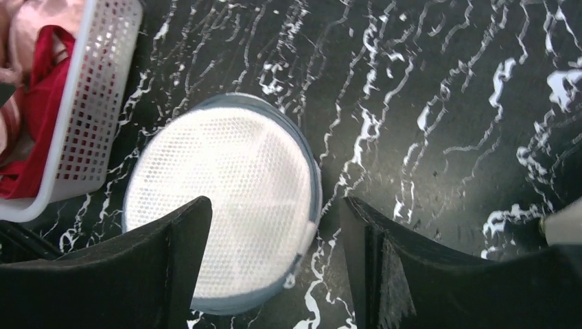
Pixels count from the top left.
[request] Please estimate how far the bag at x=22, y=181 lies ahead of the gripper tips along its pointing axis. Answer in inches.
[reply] 4.1 in from the fingertips.
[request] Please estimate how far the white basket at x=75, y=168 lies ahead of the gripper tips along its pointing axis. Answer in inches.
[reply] 5.7 in from the fingertips.
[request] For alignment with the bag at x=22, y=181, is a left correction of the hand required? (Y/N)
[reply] Y
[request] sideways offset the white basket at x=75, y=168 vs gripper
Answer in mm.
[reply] It's 244 mm left.
